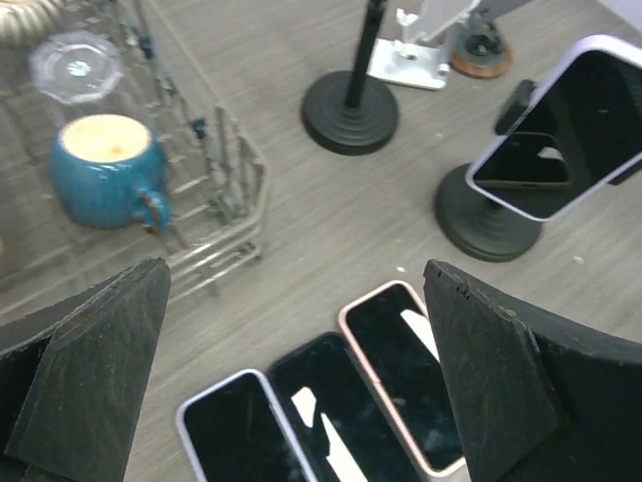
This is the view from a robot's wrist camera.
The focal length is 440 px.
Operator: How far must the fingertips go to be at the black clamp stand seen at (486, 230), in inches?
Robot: 13.2
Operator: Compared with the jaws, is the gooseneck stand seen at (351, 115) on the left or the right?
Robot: right
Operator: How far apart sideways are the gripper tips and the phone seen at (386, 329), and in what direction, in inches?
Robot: right: 3.0
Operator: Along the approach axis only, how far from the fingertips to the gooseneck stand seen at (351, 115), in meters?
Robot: 0.307
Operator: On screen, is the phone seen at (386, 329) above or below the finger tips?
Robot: below
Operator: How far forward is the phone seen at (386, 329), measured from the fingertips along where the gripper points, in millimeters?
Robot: 88
